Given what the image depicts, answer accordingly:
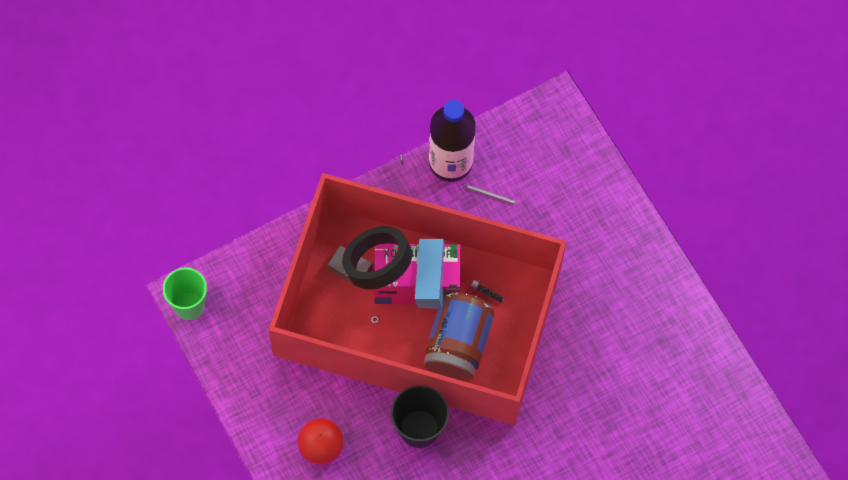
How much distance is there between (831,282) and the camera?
4080mm

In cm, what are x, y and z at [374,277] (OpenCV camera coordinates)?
(-7.2, 5.5, 318.0)

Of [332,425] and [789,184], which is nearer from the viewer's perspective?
[332,425]

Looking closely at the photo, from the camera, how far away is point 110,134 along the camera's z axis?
13.693 feet

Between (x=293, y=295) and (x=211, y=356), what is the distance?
15.5cm

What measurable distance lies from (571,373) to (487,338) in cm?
13.7

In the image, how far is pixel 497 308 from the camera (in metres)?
3.313

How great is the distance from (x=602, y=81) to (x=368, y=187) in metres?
1.084

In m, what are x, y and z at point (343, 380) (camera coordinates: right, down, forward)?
(-0.121, 0.211, 3.272)

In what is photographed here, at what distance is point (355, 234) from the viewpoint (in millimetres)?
3355

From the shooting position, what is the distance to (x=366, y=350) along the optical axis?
3287 millimetres

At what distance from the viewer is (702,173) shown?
4.158 metres

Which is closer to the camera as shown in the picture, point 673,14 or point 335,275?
point 335,275

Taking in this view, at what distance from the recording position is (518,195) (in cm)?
338.4

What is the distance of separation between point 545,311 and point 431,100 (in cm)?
109.7

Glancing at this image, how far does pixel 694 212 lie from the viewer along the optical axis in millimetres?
4128

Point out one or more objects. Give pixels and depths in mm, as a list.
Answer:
- block (430,273): 3230 mm

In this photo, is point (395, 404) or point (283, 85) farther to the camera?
point (283, 85)
